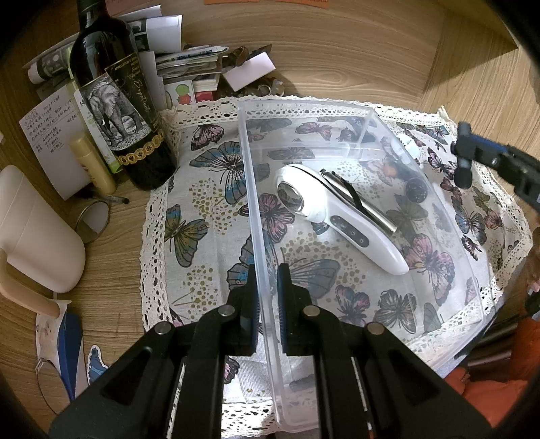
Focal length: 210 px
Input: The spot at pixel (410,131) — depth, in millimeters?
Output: 325 mm
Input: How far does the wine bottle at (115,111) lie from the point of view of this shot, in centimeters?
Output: 13.4 cm
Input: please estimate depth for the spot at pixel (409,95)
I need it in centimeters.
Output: 37.6 cm
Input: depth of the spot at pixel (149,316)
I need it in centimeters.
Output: 14.8 cm
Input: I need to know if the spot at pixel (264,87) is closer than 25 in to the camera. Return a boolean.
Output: true
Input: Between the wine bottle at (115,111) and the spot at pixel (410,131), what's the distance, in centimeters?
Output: 47.5 cm
